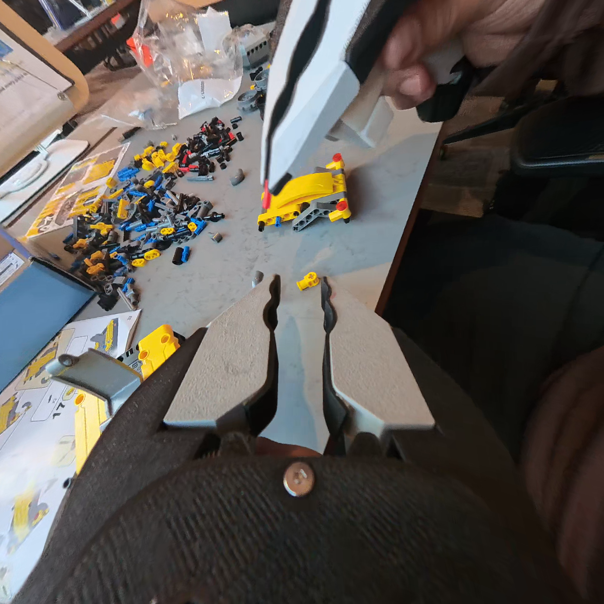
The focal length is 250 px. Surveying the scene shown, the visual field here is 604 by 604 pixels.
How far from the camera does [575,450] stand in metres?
0.137

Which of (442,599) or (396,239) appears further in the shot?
(396,239)

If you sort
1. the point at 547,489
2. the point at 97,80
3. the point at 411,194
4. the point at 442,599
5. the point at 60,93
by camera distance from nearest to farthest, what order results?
the point at 442,599 < the point at 547,489 < the point at 411,194 < the point at 60,93 < the point at 97,80

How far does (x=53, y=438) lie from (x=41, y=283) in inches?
5.03

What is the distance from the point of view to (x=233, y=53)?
0.412 meters

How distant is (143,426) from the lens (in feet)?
0.205

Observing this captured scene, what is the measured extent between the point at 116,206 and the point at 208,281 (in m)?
0.210

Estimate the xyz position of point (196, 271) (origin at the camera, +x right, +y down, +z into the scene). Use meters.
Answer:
(-0.097, -0.028, 0.233)

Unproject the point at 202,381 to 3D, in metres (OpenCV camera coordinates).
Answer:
(-0.029, 0.023, 0.074)

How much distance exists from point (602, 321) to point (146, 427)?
306mm

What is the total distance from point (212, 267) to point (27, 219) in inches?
15.91

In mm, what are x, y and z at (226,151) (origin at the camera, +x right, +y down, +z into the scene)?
(-94, -186, 314)

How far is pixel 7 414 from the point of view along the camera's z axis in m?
0.206

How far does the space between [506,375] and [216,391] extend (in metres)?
0.234

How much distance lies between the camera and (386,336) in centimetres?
9.0

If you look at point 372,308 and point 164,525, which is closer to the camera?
point 164,525

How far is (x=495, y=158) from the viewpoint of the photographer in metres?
1.041

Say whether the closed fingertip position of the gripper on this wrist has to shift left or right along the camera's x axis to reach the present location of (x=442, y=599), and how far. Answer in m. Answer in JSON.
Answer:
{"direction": "right", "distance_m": 0.021}

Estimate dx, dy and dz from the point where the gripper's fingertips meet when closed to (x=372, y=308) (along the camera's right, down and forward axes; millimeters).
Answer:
(47, 19, 15)

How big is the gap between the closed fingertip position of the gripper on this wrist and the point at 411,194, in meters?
0.124

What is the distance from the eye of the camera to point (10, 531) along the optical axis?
0.494 feet

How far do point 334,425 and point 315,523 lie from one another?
0.108 feet

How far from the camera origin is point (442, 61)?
15.6 centimetres

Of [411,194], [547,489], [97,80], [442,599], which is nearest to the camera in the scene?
[442,599]

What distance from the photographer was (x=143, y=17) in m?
0.395

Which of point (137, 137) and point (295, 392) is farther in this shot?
point (137, 137)

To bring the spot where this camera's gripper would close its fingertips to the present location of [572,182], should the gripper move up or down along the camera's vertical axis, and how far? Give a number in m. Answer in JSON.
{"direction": "up", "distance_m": 0.224}
